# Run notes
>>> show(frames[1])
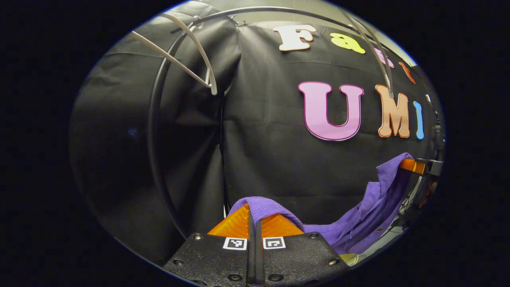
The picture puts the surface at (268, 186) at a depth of 21in.
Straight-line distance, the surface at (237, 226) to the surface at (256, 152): 17in.
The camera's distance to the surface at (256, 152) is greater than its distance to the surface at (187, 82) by 9in.
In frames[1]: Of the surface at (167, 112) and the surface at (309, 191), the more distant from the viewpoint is the surface at (309, 191).
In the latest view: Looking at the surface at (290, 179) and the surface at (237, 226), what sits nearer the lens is the surface at (237, 226).
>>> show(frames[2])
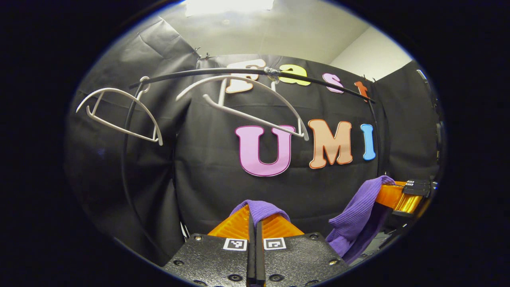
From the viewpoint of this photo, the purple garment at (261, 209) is 5in away.
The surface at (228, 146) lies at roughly 24in from the camera.
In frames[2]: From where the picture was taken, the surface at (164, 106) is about 18in away.
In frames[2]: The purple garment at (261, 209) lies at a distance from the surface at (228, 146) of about 20in.
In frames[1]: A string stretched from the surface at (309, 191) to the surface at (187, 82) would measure 26in.
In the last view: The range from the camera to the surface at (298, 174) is 23in.
